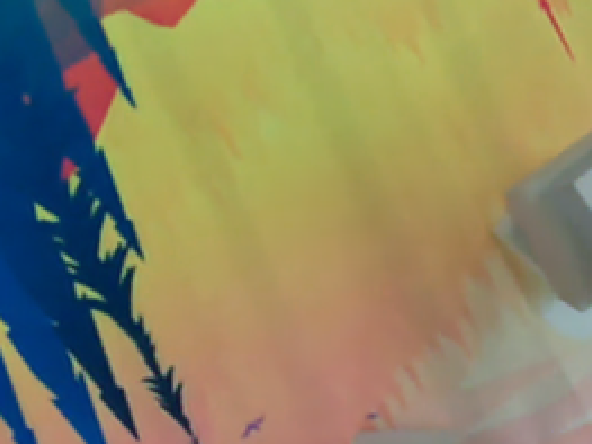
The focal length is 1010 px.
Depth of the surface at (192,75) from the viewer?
30.2 centimetres
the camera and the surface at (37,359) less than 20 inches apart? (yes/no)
yes
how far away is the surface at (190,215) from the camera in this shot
30.2 centimetres
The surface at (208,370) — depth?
30.2 centimetres
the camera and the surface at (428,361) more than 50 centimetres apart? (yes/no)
no
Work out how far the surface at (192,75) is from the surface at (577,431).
15.4 centimetres
